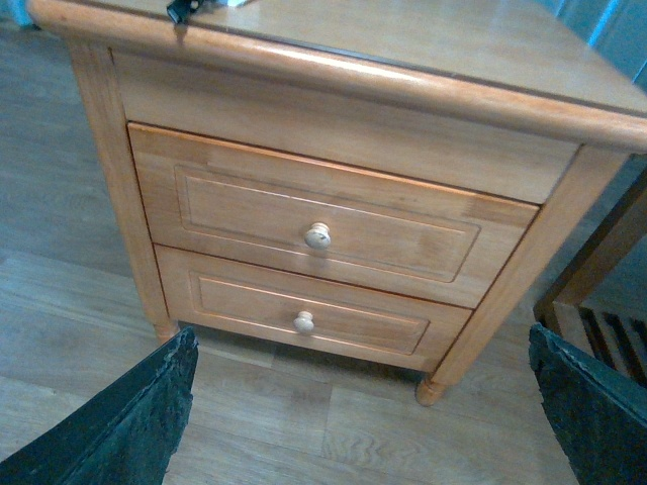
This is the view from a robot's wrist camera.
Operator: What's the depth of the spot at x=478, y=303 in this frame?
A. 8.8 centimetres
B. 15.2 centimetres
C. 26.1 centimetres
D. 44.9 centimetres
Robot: D
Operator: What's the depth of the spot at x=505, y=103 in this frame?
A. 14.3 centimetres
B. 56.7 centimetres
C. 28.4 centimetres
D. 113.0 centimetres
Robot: C
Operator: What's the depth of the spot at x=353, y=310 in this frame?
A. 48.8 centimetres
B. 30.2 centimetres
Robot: A
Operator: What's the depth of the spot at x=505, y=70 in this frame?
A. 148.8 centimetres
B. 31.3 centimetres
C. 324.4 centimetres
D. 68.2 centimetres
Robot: B
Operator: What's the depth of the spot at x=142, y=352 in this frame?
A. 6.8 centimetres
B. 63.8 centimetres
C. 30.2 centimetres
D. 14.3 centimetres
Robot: B
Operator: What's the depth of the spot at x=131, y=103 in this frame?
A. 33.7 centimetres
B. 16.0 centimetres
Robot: A
